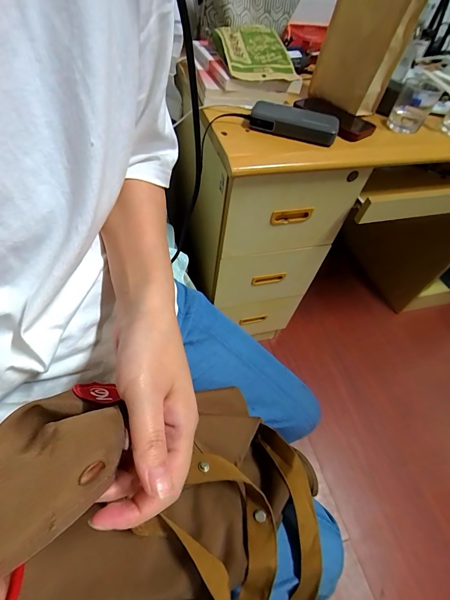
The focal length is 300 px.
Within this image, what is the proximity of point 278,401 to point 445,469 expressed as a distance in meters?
0.891

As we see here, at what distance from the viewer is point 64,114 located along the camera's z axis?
169mm

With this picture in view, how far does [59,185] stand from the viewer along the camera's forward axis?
0.612ft

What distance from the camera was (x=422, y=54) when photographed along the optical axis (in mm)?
1051

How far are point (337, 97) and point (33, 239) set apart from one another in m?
0.751

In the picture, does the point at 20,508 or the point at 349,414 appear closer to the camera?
the point at 20,508

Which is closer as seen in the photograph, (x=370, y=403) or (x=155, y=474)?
(x=155, y=474)

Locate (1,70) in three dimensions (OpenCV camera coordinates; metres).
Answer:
(-0.107, -0.110, 0.141)

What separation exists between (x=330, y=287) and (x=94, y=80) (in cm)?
143.1

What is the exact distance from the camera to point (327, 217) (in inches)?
30.06

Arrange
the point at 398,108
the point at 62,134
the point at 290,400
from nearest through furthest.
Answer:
the point at 62,134 → the point at 290,400 → the point at 398,108

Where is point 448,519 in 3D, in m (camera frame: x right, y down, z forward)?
(0.698, 0.687, 0.942)

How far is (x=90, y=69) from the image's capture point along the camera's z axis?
159 millimetres

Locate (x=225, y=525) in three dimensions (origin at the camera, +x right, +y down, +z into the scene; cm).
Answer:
(-0.1, 22.4, 29.1)

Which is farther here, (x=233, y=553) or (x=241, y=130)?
(x=241, y=130)

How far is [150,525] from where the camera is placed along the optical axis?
0.268 m

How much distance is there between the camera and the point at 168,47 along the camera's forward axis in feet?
0.796

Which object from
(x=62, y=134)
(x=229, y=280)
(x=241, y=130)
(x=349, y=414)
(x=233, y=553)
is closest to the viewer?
(x=62, y=134)

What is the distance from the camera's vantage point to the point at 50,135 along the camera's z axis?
0.171 m

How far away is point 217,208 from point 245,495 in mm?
513

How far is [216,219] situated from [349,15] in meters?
0.475

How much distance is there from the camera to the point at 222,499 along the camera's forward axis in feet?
0.997

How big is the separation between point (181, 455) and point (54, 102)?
22.1cm
